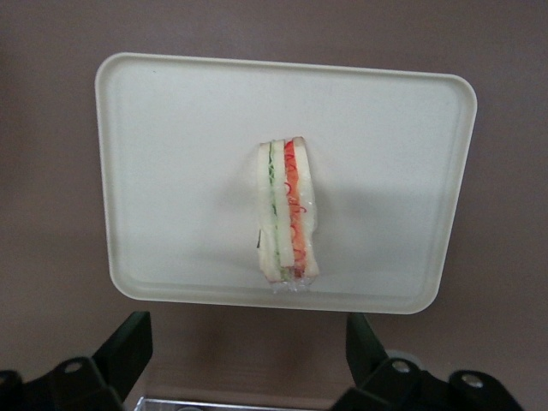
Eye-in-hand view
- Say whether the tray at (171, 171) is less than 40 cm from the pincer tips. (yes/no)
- Yes
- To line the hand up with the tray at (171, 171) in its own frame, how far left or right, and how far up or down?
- 9.8 cm to the left, 6.1 cm up
